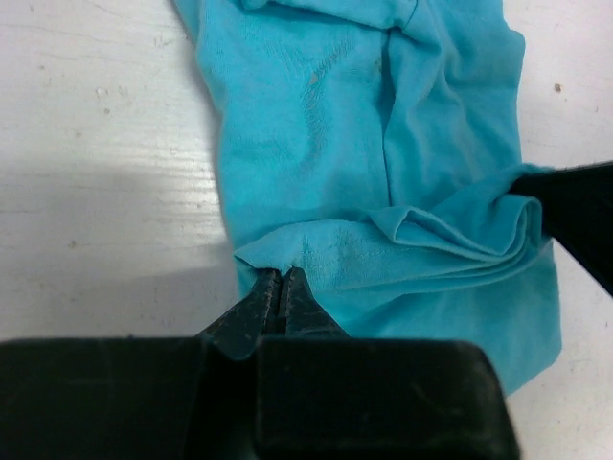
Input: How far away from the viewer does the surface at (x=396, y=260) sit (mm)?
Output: The depth is 162 millimeters.
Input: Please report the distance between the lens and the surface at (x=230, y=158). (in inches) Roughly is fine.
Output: About 6 inches.
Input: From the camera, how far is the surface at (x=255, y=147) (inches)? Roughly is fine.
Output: 6 inches or so.
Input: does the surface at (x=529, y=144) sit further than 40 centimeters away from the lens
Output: No
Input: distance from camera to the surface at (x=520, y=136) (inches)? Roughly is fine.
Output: It's 9 inches away.
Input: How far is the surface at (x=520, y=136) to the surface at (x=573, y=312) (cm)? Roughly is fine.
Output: Somewhere around 13 centimeters.
